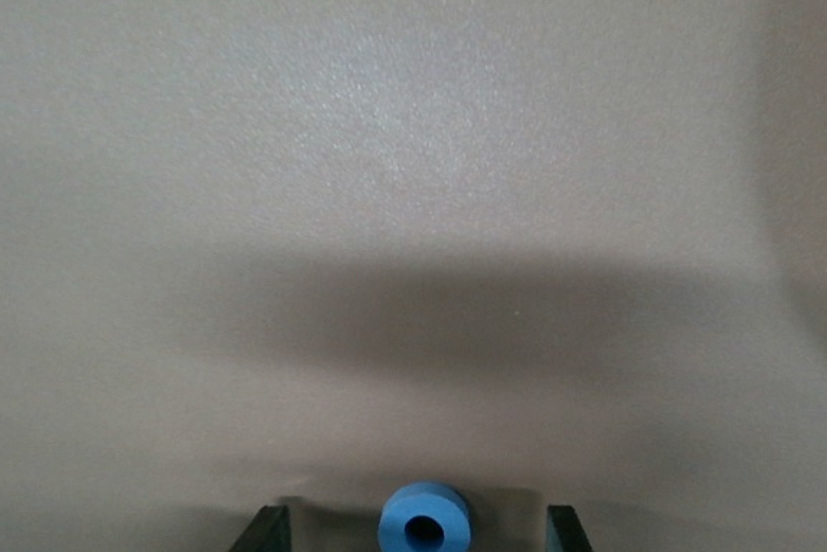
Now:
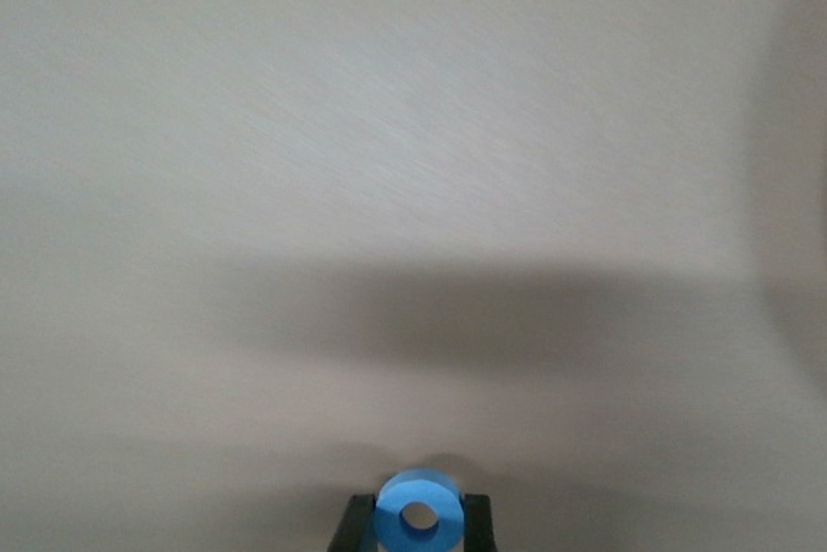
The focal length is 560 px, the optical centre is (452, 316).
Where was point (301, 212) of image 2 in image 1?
[229, 123]
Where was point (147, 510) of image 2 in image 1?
[43, 474]
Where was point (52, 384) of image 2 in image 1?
out of view
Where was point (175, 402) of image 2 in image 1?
[76, 347]
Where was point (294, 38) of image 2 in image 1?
out of view
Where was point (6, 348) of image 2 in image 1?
out of view
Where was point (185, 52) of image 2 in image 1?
out of view
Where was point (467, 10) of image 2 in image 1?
out of view
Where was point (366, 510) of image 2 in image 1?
on the gripper
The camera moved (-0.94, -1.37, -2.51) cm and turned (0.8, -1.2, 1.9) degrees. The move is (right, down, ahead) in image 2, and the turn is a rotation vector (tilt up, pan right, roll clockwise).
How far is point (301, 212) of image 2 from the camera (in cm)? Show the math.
In image 1: (229, 123)
Lens distortion: small
Without the rotation = (229, 123) rotated by (-0.8, 1.2, -1.9) degrees = (237, 140)
Disparity in y = 140 − 212 = -72 px
Pixels from centre = 140 − 316 = -176 px
Depth = (focal length × move down − pixels from centre × move ahead) ÷ disparity = (560 × (-1.37) − (-176) × (-2.51)) ÷ (-72) = (-767.2 − 441.76) ÷ (-72) = -1208.96 ÷ (-72) = 16.8 cm
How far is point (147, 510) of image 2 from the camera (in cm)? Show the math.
In image 1: (43, 474)
Lens distortion: small
Without the rotation = (43, 474) rotated by (-0.8, 1.2, -1.9) degrees = (65, 493)
Disparity in x = 65 − 147 = -82 px
Pixels from centre = 65 − 452 = -387 px
Depth = (focal length × move right − pixels from centre × move ahead) ÷ disparity = (560 × (-0.94) − (-387) × (-2.51)) ÷ (-82) = (-526.4 − 971.37) ÷ (-82) = -1497.77 ÷ (-82) = 18.3 cm
